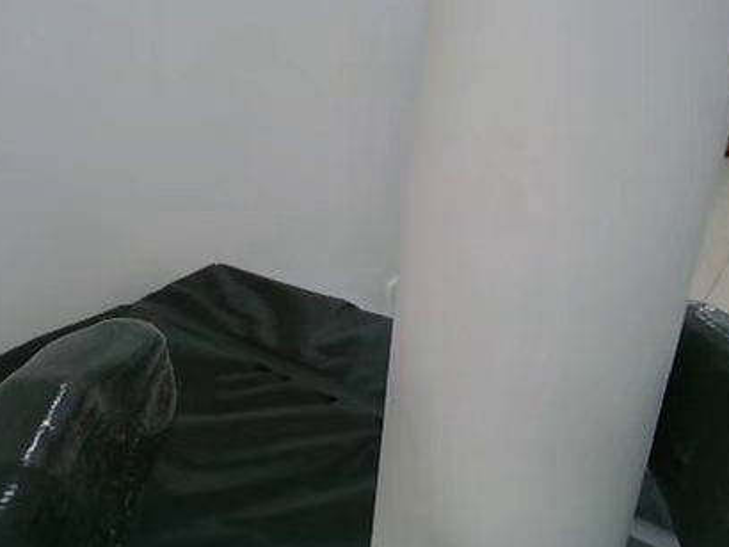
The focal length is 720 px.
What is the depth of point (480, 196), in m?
0.07
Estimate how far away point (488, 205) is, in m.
0.07
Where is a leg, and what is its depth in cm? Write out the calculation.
Position in the image: (543, 317)
Endpoints: (399, 279), (686, 307)
Span in pixels = √((686 - 399)² + (307 - 279)²) = 288 px
True span ≈ 3.1 cm
Depth = focal length · true span / span in pixels = 720 · 3.1 / 288 = 7.8 cm
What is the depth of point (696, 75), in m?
0.07
